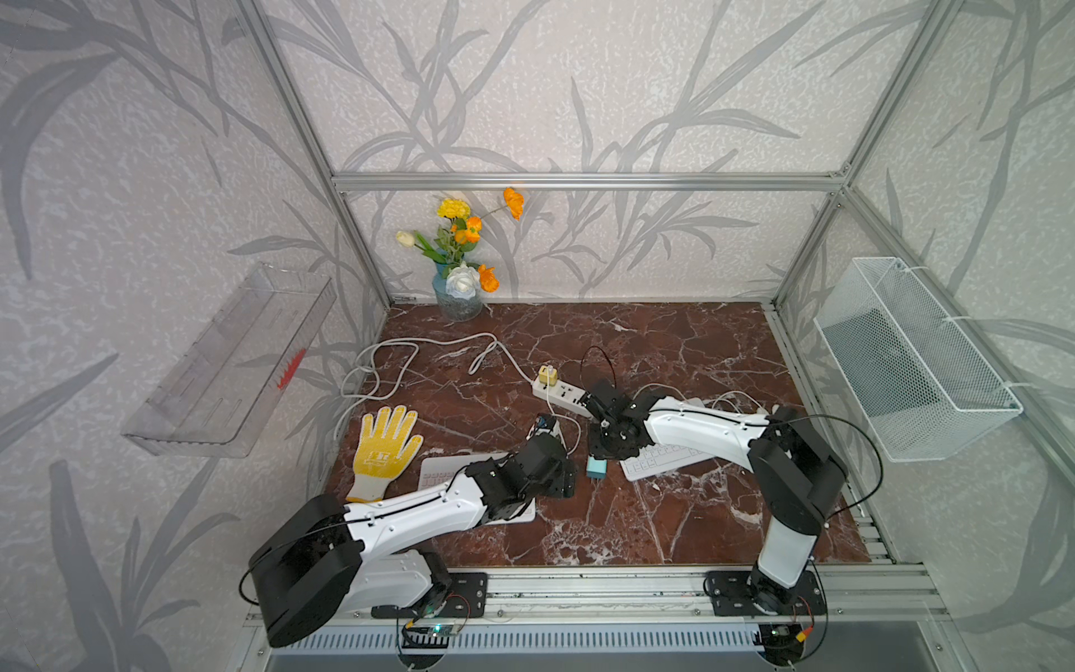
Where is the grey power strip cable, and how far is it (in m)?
(407, 341), 1.137 m
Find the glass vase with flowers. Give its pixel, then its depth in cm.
(459, 285), 90.1 cm
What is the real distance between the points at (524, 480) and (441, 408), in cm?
45.1
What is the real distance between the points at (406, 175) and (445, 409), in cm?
56.0
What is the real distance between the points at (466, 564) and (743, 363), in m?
0.816
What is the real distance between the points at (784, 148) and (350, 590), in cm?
112.8
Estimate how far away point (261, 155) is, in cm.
77.3
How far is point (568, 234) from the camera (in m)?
1.107
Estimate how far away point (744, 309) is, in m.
1.219
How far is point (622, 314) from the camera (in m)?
1.206
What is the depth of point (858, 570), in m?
0.788
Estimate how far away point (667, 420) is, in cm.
61.0
